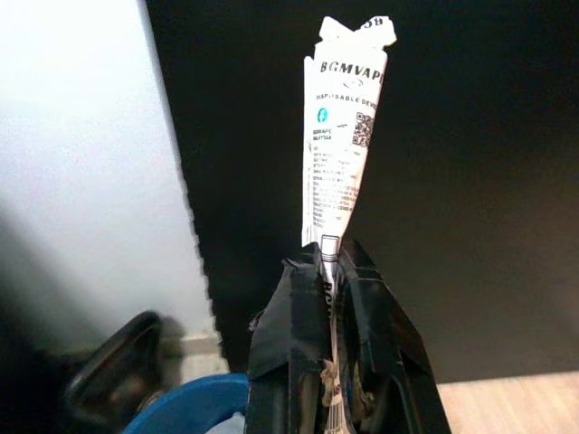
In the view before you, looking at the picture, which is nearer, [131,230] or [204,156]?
[204,156]

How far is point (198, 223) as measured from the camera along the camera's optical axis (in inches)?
17.68

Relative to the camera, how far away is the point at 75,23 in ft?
1.321

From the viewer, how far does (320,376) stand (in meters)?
0.061

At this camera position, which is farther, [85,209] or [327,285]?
[85,209]

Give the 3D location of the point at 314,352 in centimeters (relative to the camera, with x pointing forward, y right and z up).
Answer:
(6.3, 0.5, -2.4)

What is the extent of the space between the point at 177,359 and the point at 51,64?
2.246 ft

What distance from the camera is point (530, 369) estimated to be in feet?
2.643

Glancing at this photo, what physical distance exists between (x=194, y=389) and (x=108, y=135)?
15.12 inches

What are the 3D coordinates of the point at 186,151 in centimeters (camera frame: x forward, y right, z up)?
(37.9, -10.5, 6.4)

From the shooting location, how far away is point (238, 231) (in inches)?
17.92

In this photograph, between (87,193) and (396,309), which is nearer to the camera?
(396,309)

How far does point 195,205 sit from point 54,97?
9.11 inches

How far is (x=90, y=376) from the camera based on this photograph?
65.6cm

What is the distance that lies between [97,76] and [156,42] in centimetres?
18.4

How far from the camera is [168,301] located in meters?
0.778

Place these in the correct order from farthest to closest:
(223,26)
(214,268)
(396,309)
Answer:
1. (214,268)
2. (223,26)
3. (396,309)

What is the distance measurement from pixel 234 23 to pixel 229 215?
0.698ft

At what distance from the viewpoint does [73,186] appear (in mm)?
549

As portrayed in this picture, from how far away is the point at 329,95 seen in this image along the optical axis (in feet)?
0.303

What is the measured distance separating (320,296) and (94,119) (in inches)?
19.81

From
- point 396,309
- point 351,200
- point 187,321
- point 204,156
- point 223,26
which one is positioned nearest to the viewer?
point 396,309

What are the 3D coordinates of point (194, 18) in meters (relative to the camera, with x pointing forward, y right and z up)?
(0.295, -0.075, 0.157)
